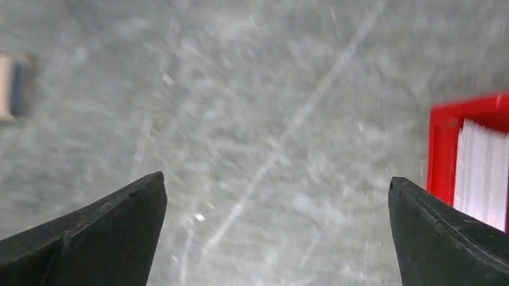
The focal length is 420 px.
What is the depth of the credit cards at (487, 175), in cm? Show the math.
True size ≈ 3.4 cm
Opposite edges: (455, 174), (508, 177)
Apparent size = √((508 − 455)² + (177 − 174)²) = 53 px
Depth = focal length × true size ÷ apparent size = 420 × 3.4 ÷ 53 = 26.9 cm
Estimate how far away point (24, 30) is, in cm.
50.3
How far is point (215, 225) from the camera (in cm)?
39.3
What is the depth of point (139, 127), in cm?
43.3
